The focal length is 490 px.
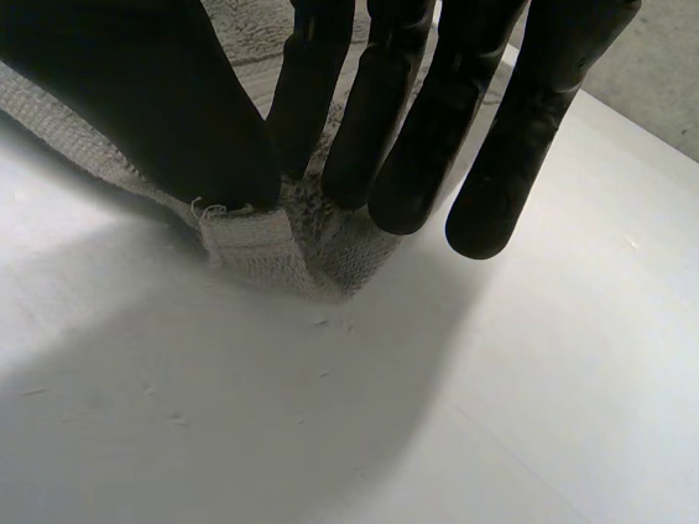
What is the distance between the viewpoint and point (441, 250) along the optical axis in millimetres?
171

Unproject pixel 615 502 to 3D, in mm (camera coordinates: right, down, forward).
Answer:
(67, 60, 126)

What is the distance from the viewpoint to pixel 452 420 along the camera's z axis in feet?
0.400

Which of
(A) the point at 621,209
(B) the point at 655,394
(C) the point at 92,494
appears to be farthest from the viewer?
(A) the point at 621,209

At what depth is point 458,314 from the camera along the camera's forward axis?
15.1 centimetres

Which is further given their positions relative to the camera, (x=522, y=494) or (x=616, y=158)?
(x=616, y=158)

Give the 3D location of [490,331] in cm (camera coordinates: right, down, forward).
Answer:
(4.3, 2.1, 15.2)

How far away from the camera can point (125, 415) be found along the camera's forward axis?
91mm

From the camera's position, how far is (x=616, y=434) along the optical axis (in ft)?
0.473

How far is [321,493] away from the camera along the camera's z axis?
0.096 meters

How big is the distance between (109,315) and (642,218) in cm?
29.0

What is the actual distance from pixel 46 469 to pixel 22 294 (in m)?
0.036

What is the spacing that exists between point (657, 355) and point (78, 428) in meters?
0.189

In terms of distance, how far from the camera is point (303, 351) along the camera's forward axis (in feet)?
0.383

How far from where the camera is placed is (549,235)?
0.710 ft

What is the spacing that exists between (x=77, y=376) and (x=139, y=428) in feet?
0.052

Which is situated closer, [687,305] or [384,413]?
[384,413]

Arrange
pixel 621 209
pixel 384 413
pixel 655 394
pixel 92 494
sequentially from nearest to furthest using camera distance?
pixel 92 494
pixel 384 413
pixel 655 394
pixel 621 209

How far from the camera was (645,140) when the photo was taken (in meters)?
0.487

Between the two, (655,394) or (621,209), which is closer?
(655,394)

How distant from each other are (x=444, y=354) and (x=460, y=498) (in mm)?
39

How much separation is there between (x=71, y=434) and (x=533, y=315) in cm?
14.0

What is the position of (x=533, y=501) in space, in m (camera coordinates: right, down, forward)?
(0.042, 0.055, 0.115)
